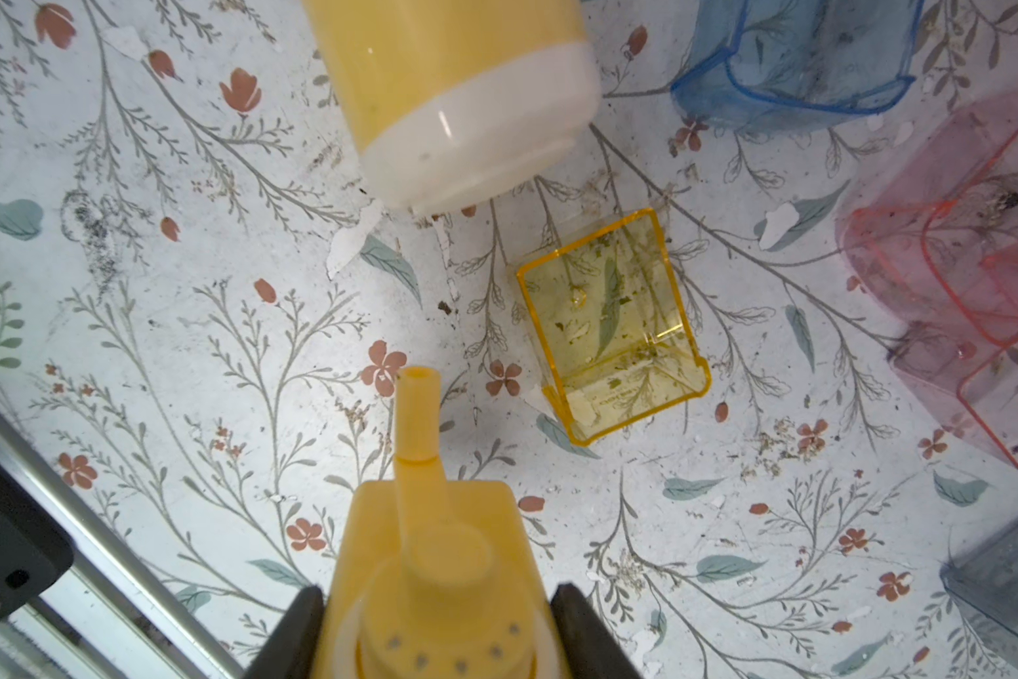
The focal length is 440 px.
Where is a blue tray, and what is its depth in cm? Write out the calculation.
Pixel: (805, 43)
Edge pixels: (689, 51), (914, 51)
Span in pixels = 914 - 689 = 225 px
True span: about 7.6 cm
Depth = focal length * true span / span in pixels = 440 * 7.6 / 225 = 14.9 cm
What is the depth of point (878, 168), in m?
0.157
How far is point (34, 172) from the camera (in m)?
0.146
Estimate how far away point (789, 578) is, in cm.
20.3
